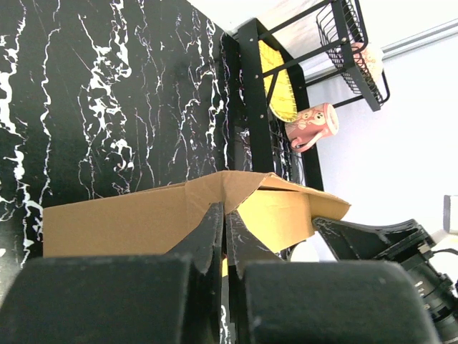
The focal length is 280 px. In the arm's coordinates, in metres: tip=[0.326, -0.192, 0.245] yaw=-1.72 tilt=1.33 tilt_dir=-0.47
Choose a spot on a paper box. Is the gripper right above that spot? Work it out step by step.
Paper box: at (145, 222)
Going straight down, the gripper lands at: (177, 217)
Offset right in the picture: about -0.003 m
Offset up in the picture: about -0.001 m
Picture right, in the arm's axes = (cos(yaw), sin(yaw)) = (cos(-1.72), sin(-1.72)) = (-0.149, -0.989)
Picture up, in the arm's axes = (-sin(yaw), cos(yaw)) = (0.989, -0.149)
Move = offset right * picture right + offset up * picture up = -0.003 * (-0.149, -0.989) + (-0.001) * (0.989, -0.149) = (-0.001, 0.003) m
New position = tip + move = (0.326, -0.192) + (-0.001, 0.003) = (0.325, -0.189) m
Length of the move = sqrt((-0.001)^2 + 0.003^2) = 0.003 m
Lined up (within 0.02 m)? 0.003 < 0.02, so yes
